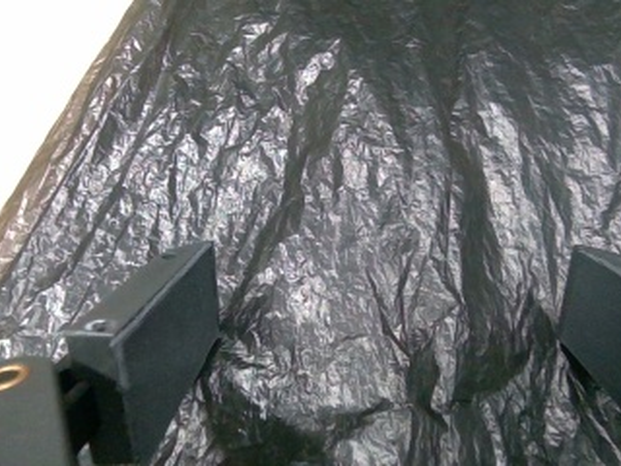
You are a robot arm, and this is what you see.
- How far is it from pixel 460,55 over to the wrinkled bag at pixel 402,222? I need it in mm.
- ~73 millimeters.
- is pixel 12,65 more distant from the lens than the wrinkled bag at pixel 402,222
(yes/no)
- Yes.
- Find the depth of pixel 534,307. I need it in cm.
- ~10.2 centimeters.
